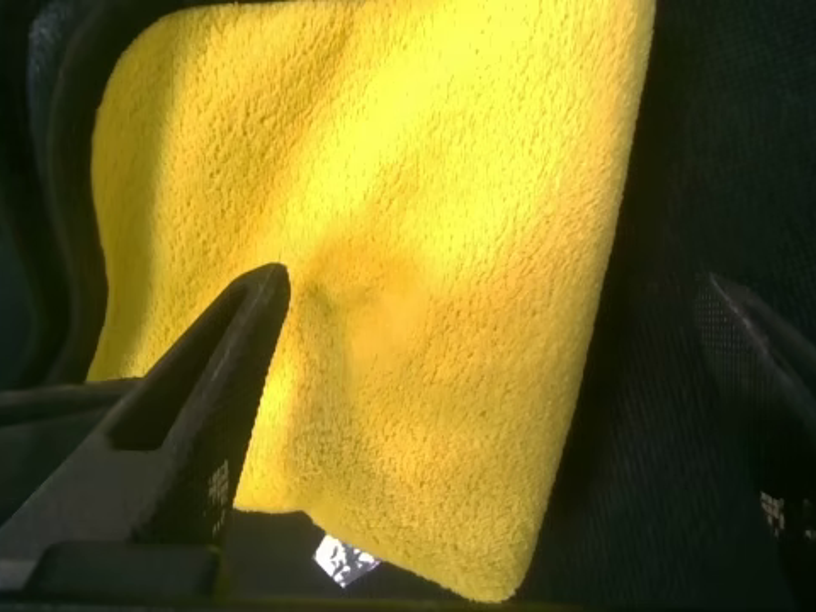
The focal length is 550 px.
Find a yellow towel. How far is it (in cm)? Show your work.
Location: (396, 254)
Opposite edges: (95, 210), (598, 306)
Size in pixels = √((598 − 95)² + (306 − 210)²) = 512 px
Actual size ≈ 12.6 cm
Distance = focal length × actual size / size in pixels = 550 × 12.6 / 512 = 13.5 cm
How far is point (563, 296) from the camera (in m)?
0.120
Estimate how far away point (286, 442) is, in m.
0.136
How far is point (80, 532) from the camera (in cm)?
6.3
